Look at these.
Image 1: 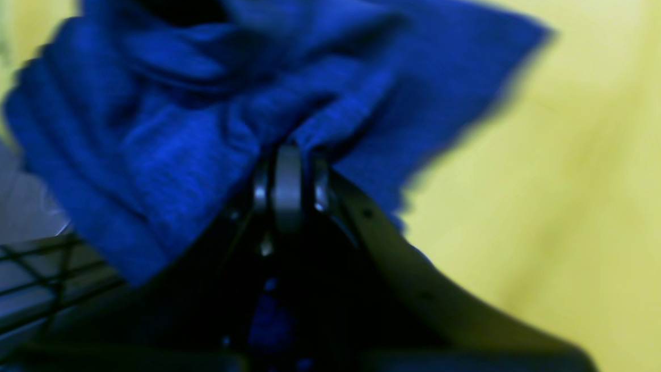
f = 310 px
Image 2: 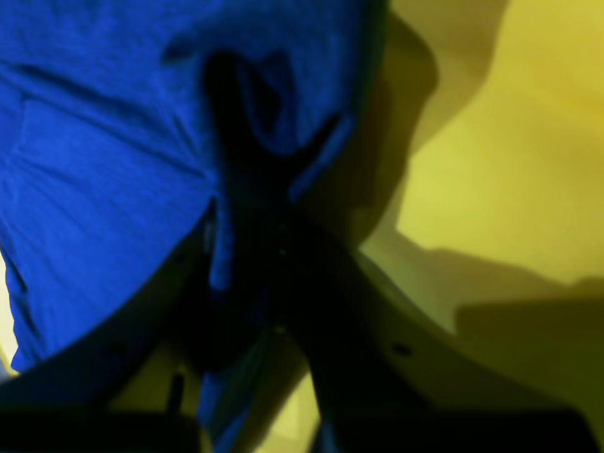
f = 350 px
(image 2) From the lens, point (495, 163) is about 3.5 inches away.
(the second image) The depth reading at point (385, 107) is 3.7 inches.
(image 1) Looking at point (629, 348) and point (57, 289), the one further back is point (57, 289).
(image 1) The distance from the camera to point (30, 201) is 41.3 inches.
